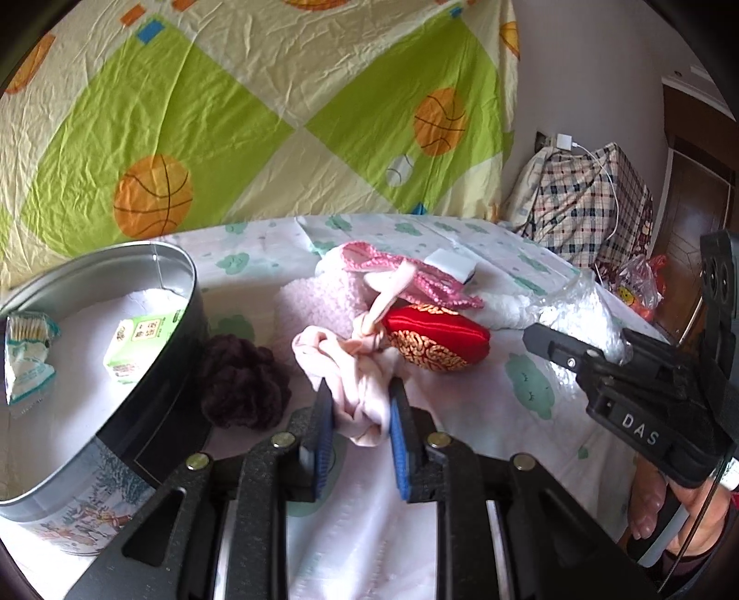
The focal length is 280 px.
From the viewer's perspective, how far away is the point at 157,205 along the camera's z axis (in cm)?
34.2

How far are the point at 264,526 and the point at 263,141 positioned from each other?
0.474m

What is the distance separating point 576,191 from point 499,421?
0.780 m

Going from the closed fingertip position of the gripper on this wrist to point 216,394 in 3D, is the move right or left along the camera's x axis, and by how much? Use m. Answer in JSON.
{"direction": "left", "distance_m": 0.069}

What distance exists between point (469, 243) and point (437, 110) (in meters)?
0.287

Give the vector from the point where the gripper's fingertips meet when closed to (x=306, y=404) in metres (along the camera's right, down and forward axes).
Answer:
(-0.034, 0.020, 0.038)

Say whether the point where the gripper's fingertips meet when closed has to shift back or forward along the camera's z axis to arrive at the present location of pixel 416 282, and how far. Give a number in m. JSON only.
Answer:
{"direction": "forward", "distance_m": 0.056}

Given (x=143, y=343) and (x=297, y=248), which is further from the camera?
(x=297, y=248)

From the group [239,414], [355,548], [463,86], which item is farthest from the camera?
[463,86]

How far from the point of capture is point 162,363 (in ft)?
0.321

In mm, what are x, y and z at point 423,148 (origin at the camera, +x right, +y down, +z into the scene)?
(126, -339, 490)

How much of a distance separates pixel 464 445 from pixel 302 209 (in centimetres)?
49.7

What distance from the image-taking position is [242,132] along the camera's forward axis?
33.9 centimetres

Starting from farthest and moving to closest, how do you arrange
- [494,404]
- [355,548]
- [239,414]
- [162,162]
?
[162,162]
[494,404]
[239,414]
[355,548]

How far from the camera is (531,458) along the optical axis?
0.062 m

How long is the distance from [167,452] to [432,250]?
0.401 meters

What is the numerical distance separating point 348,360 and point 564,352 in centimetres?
11.8

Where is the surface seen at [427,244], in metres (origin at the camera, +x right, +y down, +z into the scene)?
(0.105, -0.112, 0.426)

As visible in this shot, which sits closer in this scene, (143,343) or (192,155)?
(143,343)

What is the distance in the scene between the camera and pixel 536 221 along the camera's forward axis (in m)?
0.647

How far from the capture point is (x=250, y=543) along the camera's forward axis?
0.127 ft

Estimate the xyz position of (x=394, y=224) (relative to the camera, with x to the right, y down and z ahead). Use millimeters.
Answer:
(61, -170, 503)

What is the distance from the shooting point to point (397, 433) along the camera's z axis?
0.279 feet

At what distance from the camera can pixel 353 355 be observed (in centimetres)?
11.0

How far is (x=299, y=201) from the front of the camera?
1.564 ft

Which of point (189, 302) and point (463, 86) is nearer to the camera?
point (189, 302)

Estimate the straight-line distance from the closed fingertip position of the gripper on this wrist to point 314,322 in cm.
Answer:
6.5
